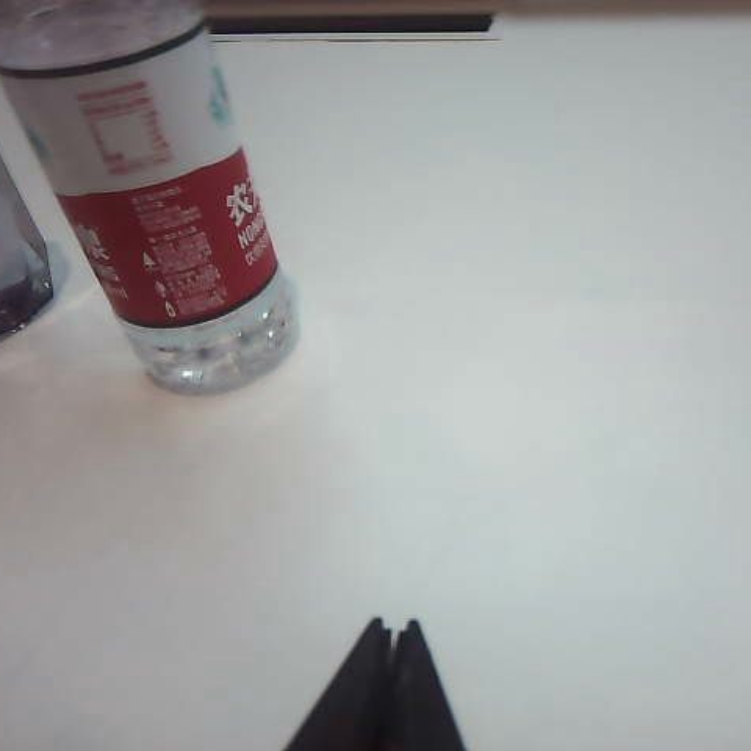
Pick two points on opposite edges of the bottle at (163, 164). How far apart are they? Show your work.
Real span ~ 6.0 cm
Edges: (65, 213), (233, 131)
Apparent span = sqrt((233 - 65)**2 + (213 - 131)**2) = 187 px
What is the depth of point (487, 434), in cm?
25.6
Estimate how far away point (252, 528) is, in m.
0.234
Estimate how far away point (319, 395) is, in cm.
27.8
